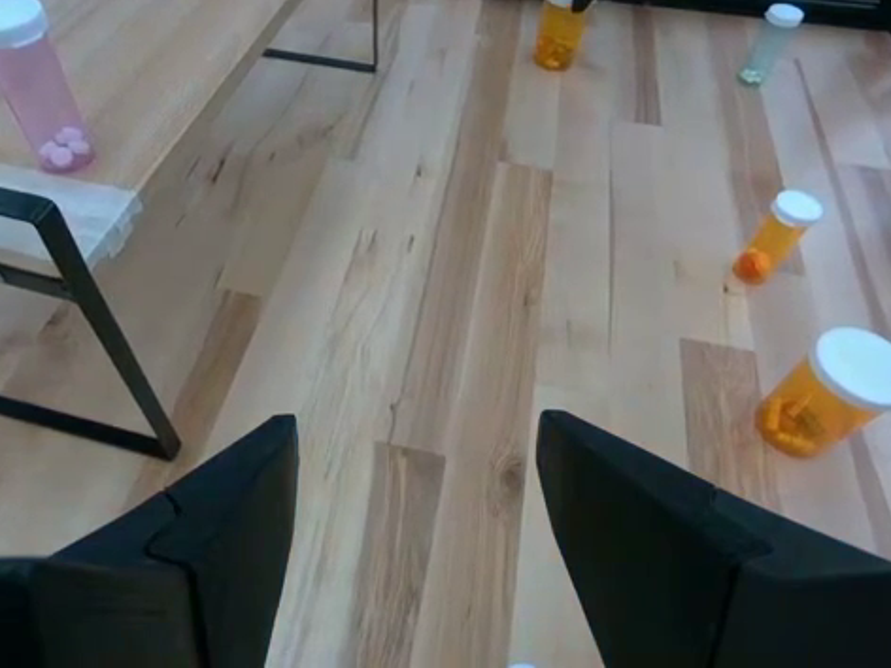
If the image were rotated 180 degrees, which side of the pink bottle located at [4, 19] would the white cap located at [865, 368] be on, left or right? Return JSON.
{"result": "left"}
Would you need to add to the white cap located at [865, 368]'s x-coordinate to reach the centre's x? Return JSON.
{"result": "no"}
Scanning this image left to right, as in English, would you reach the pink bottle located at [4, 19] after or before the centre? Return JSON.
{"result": "before"}
